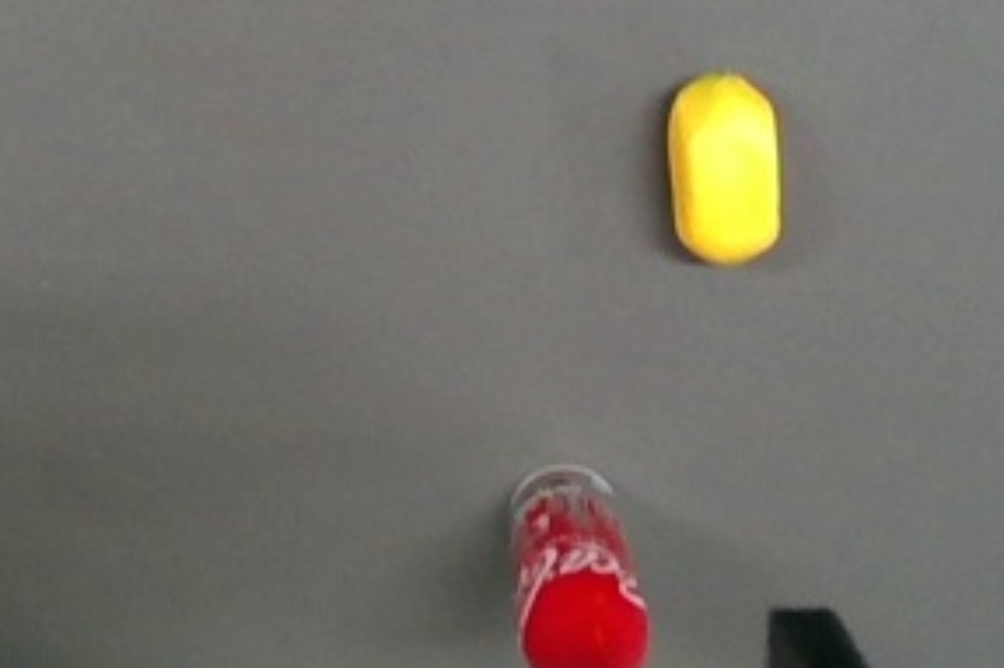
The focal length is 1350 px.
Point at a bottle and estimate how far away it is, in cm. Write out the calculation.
Position in the image: (582, 617)
Opposite edges: (519, 625), (645, 619)
Apparent size = √((645 − 519)² + (625 − 619)²) = 126 px
Actual size ≈ 4.9 cm
Distance from the camera = focal length × actual size / apparent size = 1350 × 4.9 / 126 = 52.5 cm
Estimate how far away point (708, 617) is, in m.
0.654
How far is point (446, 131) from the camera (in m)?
0.611
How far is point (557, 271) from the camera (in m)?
0.623
